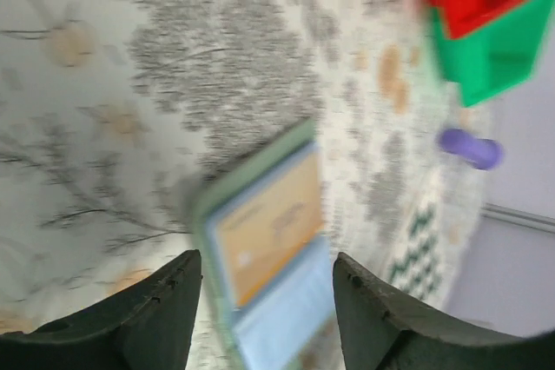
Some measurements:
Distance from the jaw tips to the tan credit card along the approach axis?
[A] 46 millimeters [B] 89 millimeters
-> A
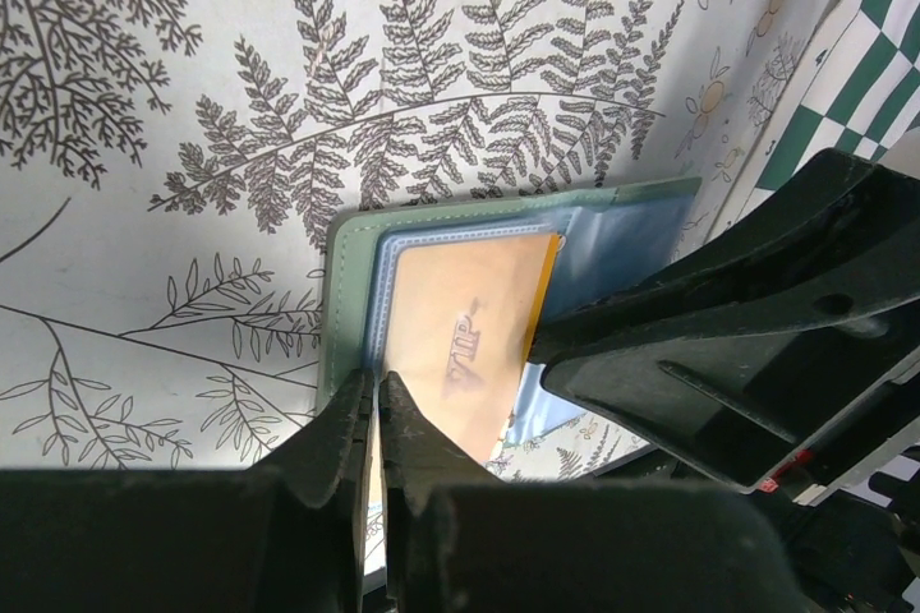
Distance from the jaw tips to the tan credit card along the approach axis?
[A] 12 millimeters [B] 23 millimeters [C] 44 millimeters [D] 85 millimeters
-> B
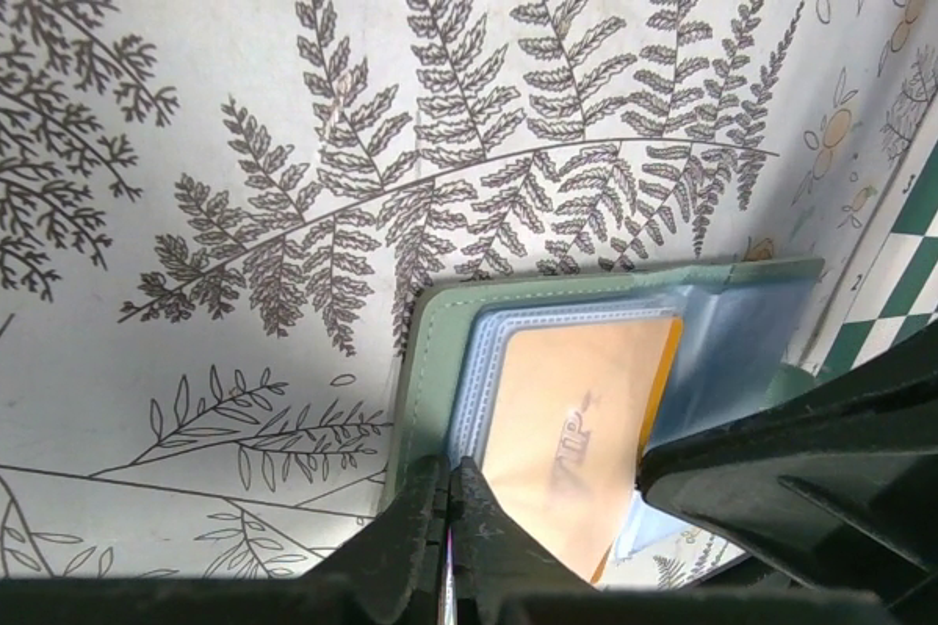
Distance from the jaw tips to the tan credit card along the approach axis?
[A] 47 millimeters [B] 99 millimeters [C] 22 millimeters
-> C
